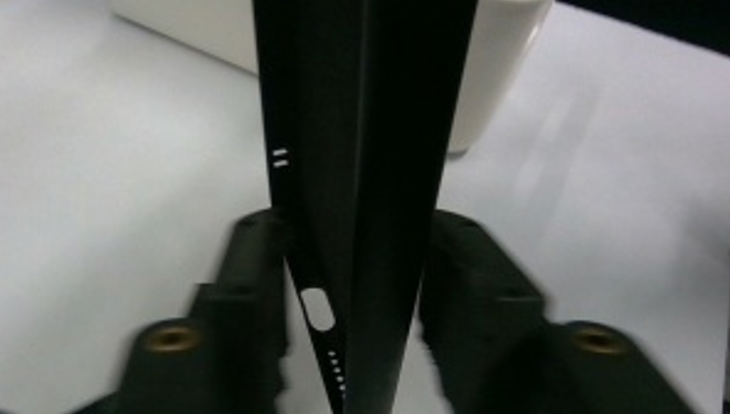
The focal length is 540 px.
Between the case near <361, 126> and the surface at <647, 65>, the one closer to the camera is the case near <361, 126>.
The scene depth at the surface at <669, 301> is 10.3in.
Relative to the camera, the surface at <270, 267> sits at a depth of 3.5in.
